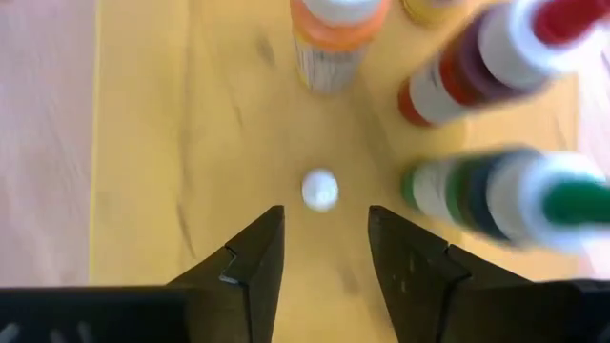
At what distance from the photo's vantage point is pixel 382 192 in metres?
0.182

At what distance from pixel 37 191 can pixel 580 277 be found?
1.097ft

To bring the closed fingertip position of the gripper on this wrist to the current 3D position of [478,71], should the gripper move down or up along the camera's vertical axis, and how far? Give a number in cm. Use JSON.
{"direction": "up", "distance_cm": 5.1}

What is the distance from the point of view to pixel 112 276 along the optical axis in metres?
0.184

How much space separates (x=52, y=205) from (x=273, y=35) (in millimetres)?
168

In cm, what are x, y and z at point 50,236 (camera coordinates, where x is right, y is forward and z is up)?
(-15.3, 18.5, -4.1)

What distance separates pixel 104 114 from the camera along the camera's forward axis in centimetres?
18.5

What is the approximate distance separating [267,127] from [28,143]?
146 millimetres

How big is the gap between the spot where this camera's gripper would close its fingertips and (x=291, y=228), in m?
0.078

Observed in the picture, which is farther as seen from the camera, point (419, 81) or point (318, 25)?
point (419, 81)

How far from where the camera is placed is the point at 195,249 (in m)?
0.183

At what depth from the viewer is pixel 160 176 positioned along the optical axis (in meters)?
0.184

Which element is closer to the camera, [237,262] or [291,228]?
[237,262]

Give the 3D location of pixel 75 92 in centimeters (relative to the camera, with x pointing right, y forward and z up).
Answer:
(-13.7, 18.5, 4.6)

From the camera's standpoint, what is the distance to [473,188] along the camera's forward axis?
0.344 ft

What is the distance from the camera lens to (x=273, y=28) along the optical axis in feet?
0.604

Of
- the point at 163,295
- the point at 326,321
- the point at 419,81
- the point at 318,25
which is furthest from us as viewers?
the point at 326,321

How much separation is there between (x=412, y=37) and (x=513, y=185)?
4.93 inches

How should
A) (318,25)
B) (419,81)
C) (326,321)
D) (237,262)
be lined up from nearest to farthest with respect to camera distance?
(237,262) < (318,25) < (419,81) < (326,321)

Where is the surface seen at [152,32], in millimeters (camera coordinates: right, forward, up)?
(-91, 185, 82)

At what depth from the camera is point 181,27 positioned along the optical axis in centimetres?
18.5

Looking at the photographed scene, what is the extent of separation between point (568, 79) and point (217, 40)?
21.0 cm

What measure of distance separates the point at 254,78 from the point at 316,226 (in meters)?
0.095

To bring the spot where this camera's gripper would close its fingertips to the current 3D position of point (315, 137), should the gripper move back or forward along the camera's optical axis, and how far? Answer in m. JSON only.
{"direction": "forward", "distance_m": 0.074}

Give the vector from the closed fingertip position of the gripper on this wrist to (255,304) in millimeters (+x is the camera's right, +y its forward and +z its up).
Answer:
(-20, -45, -10)

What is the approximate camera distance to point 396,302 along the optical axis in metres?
0.091

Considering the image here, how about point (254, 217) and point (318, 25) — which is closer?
point (318, 25)
